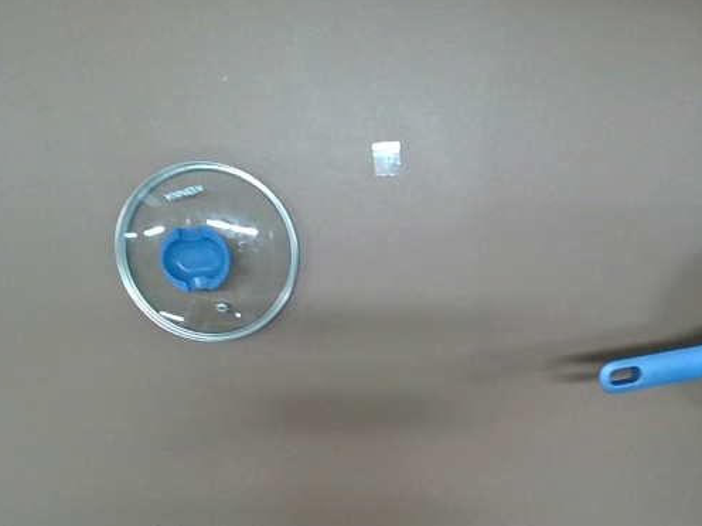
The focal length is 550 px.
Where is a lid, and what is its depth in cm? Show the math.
Pixel: (204, 236)
Opposite edges: (116, 251), (297, 251)
Span in the image = 297 − 116 = 181 px
Physical span ≈ 17.1 cm
Distance from the camera = focal length × physical span ÷ span in the image = 550 × 17.1 ÷ 181 = 52.0 cm
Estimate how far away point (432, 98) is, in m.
0.503
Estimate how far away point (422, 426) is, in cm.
57.3
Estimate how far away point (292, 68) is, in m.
0.493
